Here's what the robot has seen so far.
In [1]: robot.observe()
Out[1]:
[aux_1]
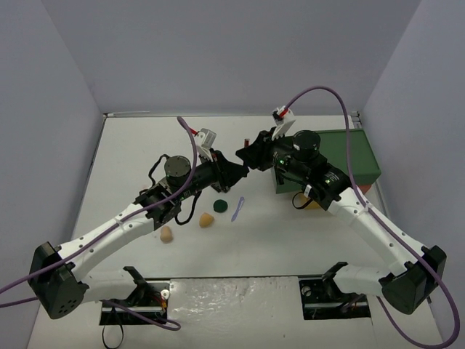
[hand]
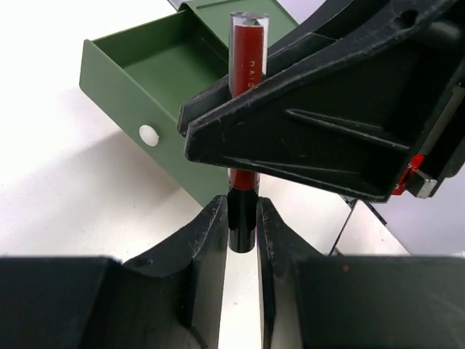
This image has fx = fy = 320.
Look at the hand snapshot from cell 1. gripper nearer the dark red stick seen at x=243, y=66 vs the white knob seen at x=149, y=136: The dark red stick
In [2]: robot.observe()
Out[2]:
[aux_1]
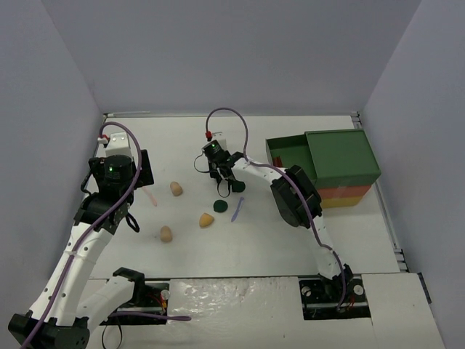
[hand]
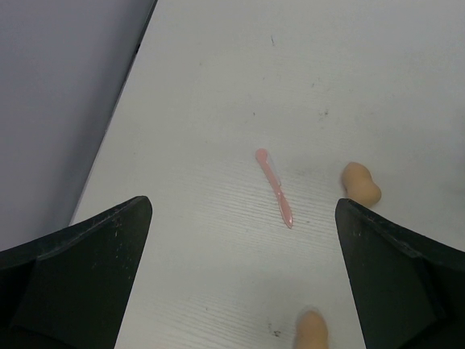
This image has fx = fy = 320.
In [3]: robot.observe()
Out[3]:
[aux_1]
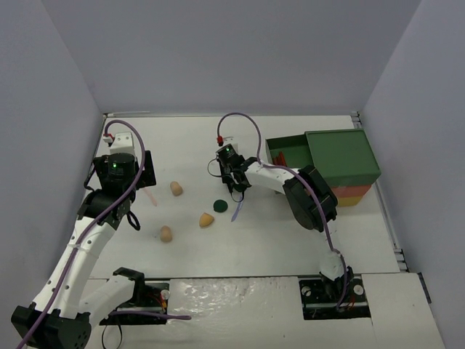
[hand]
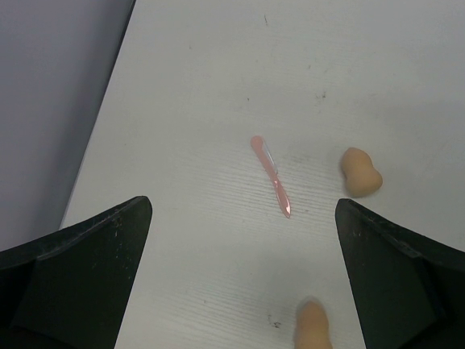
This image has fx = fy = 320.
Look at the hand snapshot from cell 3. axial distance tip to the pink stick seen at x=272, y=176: 150 millimeters
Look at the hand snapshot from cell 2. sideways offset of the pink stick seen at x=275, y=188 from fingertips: Right by 30 millimeters
